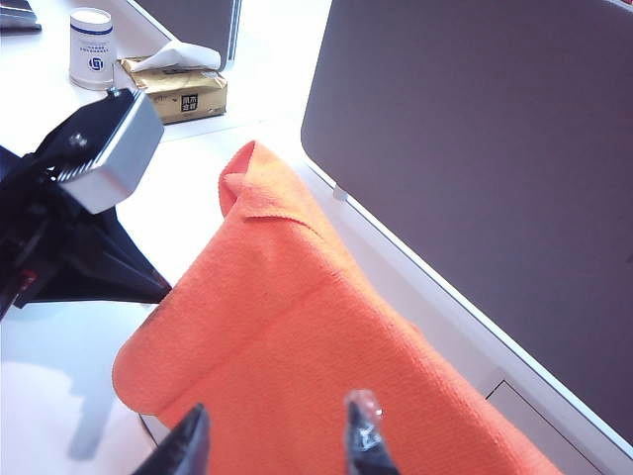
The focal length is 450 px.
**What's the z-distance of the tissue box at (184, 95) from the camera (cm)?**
65.0 centimetres, roughly.

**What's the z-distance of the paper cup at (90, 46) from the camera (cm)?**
64.8 centimetres, roughly.

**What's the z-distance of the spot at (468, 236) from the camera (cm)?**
50.4 centimetres, roughly.

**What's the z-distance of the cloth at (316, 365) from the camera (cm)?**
24.8 centimetres, roughly.

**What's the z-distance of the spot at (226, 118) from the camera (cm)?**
72.3 centimetres, roughly.

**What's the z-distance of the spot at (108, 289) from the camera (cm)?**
28.0 centimetres, roughly.

